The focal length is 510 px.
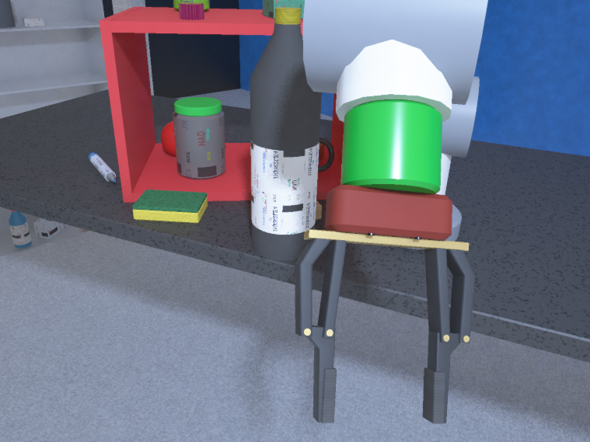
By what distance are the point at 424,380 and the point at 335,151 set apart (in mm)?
734

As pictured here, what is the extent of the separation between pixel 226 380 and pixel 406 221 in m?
1.276

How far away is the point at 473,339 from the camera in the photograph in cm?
169.6

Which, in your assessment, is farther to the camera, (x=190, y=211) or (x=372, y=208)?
(x=190, y=211)

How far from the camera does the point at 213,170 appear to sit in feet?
2.896

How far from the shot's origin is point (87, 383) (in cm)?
147.0

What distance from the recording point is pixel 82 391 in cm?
144.3

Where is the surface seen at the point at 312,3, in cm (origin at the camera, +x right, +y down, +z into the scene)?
(1.1, -14.5, 33.7)

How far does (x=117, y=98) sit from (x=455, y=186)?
60.0cm

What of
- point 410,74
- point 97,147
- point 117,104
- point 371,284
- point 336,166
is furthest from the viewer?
point 97,147

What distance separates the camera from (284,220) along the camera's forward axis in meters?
0.654

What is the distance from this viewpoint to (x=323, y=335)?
0.331 m

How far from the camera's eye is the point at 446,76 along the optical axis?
0.339m

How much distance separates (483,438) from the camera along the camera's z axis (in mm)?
1336

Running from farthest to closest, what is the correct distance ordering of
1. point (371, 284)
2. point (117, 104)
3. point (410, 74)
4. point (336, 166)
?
point (336, 166) → point (117, 104) → point (371, 284) → point (410, 74)

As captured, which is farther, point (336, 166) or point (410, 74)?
point (336, 166)

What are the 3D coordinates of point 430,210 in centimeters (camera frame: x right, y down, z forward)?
(9.3, -0.7, 34.7)

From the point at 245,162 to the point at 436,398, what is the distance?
696 mm

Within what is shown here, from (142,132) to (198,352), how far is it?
0.889m

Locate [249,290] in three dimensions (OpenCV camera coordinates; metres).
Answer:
(-0.173, 0.261, 1.913)

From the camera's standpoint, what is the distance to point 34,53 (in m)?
2.068

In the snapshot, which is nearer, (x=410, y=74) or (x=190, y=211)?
(x=410, y=74)

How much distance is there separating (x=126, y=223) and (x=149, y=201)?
48 mm
